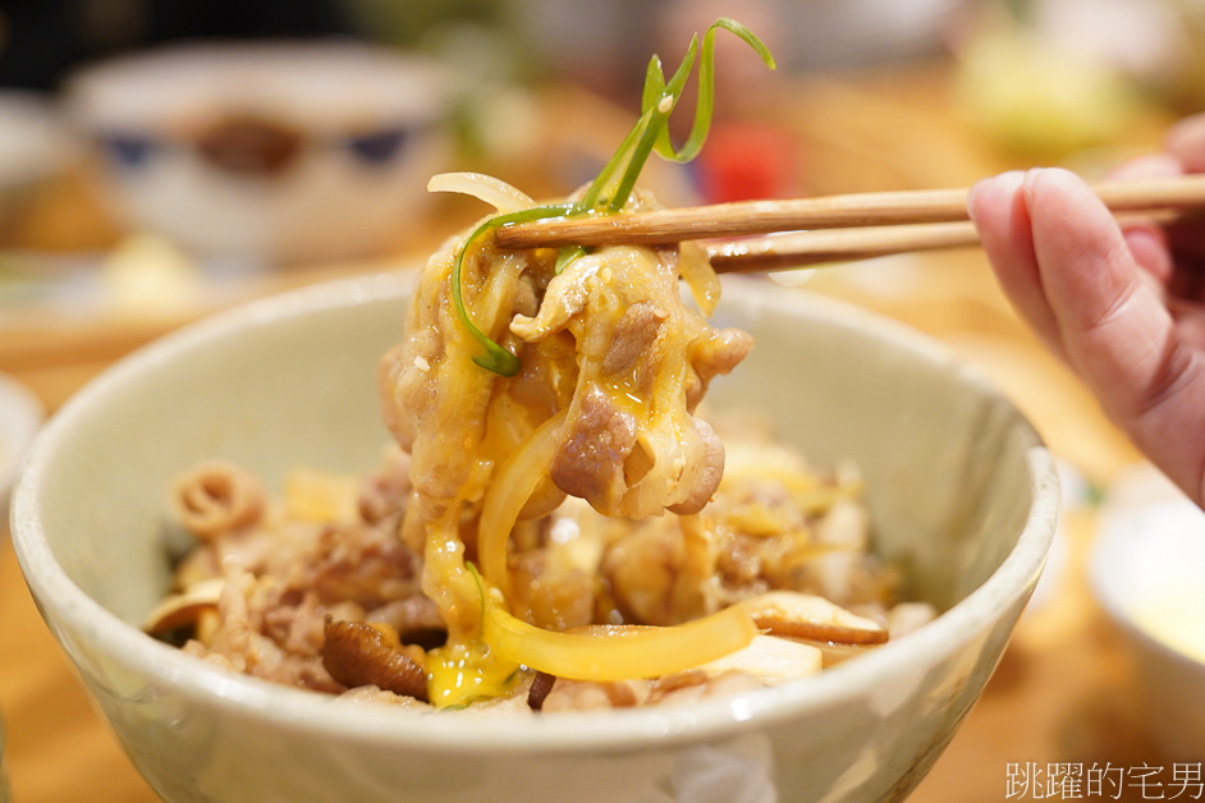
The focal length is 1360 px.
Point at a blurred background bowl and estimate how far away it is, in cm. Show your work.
Pixel: (266, 145)
Edge pixels: (74, 122), (447, 148)
Size in the image = sqrt((447 - 74)^2 + (148 - 122)^2) = 374 px
Actual size: about 10.9 cm
Distance = focal length * actual size / size in the image = 1360 * 10.9 / 374 = 39.6 cm
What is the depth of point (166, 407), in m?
0.221
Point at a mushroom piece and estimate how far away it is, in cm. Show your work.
Pixel: (811, 619)
Edge pixels: (741, 604), (887, 636)
Size in the image = sqrt((887 - 741)^2 + (636 - 604)^2) = 149 px
Actual size: about 2.1 cm
Distance = focal length * actual size / size in the image = 1360 * 2.1 / 149 = 19.2 cm
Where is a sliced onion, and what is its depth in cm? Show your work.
Pixel: (617, 646)
Edge pixels: (491, 646), (752, 638)
Size in the image = sqrt((752 - 491)^2 + (646 - 638)^2) = 261 px
Actual size: about 3.2 cm
Distance = focal length * actual size / size in the image = 1360 * 3.2 / 261 = 16.7 cm
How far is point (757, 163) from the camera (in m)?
0.421
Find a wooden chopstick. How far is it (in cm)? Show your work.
Pixel: (865, 244)
Edge pixels: (711, 256), (1183, 214)
Size in the image = sqrt((1183 - 711)^2 + (256 - 214)^2) = 474 px
Actual size: about 7.2 cm
Distance = focal length * actual size / size in the image = 1360 * 7.2 / 474 = 20.7 cm
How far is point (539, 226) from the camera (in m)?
0.177
